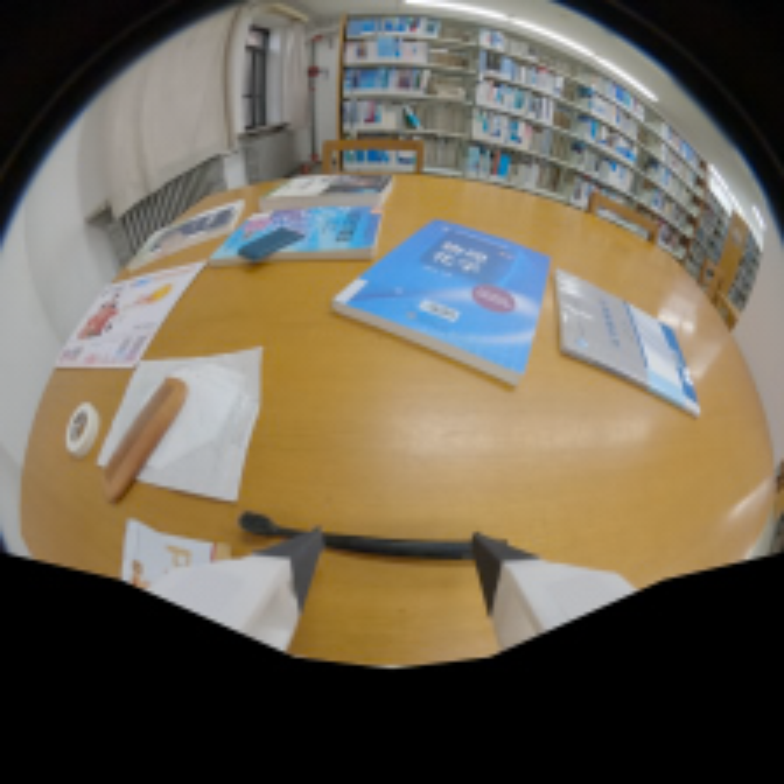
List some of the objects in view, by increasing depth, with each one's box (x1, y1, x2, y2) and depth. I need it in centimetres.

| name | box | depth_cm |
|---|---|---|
| white paper sheet | [98, 346, 262, 500] | 21.0 |
| light blue book | [556, 270, 700, 416] | 31.4 |
| blue textbook | [332, 220, 550, 385] | 32.4 |
| blue textbook | [210, 206, 382, 266] | 40.9 |
| wooden chair | [322, 136, 424, 175] | 83.3 |

